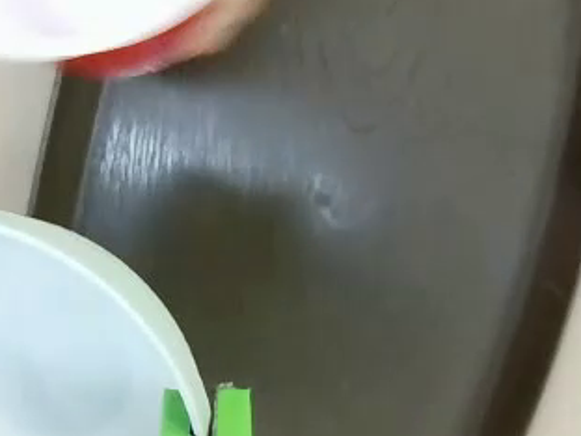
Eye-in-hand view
What is the true 3D distance from the surface at x=216, y=79 to the tray located at x=393, y=226?
Answer:
Straight line: 4.7 inches.
What is the true 3D distance from the surface at x=540, y=181 to the surface at x=64, y=360?
Answer:
Straight line: 11.2 inches.
What is the true 3D distance from the surface at x=492, y=36 to the surface at x=118, y=179?
Answer:
Straight line: 8.4 inches.
